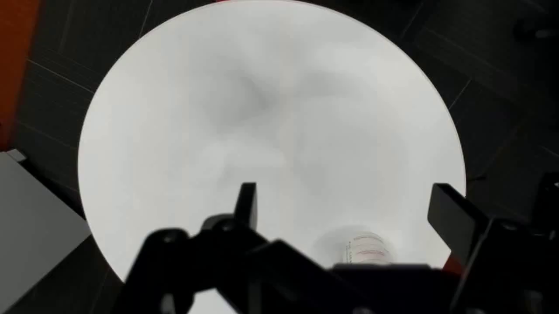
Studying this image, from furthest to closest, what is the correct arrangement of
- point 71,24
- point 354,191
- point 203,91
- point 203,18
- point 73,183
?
point 73,183
point 71,24
point 354,191
point 203,91
point 203,18

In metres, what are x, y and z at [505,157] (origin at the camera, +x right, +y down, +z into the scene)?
(0.820, -0.004, 1.177)

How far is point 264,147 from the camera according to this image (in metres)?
0.472

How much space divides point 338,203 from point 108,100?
1.219 feet

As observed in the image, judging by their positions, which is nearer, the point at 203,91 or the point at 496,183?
the point at 203,91

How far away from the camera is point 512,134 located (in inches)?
45.25

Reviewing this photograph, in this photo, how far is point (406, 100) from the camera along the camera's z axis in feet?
1.429

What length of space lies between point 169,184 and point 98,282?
1.254 meters

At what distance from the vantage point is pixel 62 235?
1.186m

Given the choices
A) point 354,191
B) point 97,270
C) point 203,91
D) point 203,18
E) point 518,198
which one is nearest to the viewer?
point 203,18

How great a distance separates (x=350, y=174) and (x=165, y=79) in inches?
11.71

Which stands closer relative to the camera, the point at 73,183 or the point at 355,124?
the point at 355,124

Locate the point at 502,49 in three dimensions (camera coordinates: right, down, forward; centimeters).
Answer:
(73.3, -36.2, 106.9)

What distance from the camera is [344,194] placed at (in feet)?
1.598

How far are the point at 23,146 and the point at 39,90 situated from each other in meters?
0.249

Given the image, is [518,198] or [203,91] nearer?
[203,91]

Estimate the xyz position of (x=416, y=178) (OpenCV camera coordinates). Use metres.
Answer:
(0.198, 0.029, 0.473)

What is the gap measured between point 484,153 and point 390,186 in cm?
91.0

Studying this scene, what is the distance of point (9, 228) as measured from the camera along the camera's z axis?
106.1 cm

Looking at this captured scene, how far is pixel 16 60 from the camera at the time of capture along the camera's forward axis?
3.905ft

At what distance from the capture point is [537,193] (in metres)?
1.214

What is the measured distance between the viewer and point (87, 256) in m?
1.398

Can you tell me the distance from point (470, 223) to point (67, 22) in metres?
1.403
